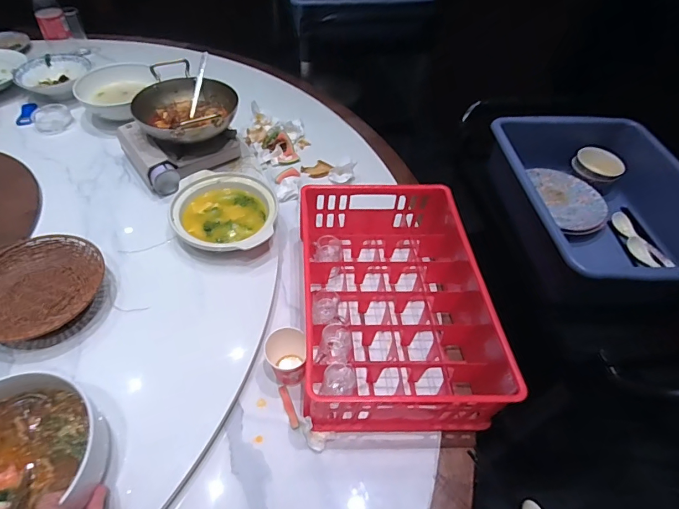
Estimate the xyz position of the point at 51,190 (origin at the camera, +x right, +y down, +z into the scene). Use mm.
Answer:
(-714, -159, 973)

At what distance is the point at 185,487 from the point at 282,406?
190 mm

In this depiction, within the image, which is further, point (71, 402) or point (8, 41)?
point (8, 41)

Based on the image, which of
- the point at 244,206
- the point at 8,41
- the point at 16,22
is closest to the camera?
the point at 244,206

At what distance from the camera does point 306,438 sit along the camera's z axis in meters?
0.683

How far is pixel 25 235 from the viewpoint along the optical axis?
33.96 inches

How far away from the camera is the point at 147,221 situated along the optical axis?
0.927 m

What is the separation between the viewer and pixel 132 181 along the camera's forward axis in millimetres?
1026

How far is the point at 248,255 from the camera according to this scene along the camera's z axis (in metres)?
0.892

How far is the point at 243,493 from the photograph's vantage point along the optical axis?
2.046 ft

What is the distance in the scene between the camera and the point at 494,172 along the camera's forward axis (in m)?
1.139

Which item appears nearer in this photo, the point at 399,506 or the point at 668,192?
the point at 399,506

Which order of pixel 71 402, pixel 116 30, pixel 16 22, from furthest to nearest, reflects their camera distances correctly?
pixel 116 30
pixel 16 22
pixel 71 402

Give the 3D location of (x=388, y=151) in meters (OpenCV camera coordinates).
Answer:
(0.136, -0.298, 1.229)

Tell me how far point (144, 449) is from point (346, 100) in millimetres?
1501

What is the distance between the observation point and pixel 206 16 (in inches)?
77.86

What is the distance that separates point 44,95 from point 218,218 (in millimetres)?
841

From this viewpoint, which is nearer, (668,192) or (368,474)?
(368,474)

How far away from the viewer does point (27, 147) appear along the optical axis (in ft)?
3.505

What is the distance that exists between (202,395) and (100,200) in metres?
0.577

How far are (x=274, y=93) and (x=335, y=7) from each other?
35.7cm

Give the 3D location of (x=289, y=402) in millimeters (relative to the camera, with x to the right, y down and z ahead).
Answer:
(-87, 255, 717)

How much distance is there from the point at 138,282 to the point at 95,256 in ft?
0.316
